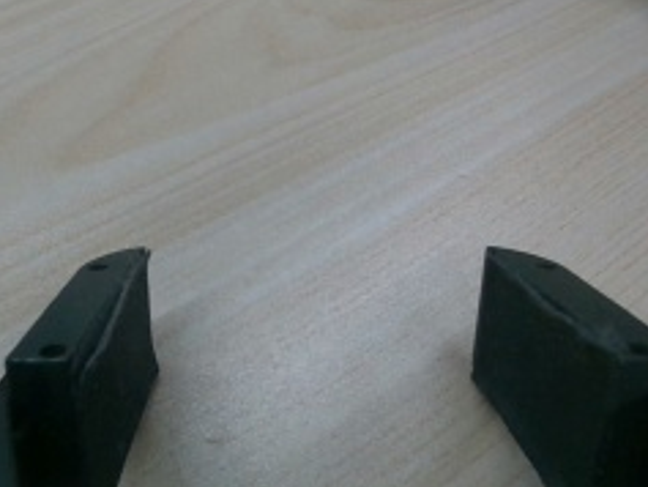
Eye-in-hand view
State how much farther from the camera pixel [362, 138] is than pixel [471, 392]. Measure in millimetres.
approx. 30 mm
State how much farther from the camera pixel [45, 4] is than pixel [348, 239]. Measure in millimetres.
approx. 31 mm
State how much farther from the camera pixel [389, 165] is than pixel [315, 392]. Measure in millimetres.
approx. 29 mm
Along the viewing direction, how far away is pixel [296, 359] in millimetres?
approx. 107 mm
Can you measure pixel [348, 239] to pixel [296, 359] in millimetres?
approx. 28 mm
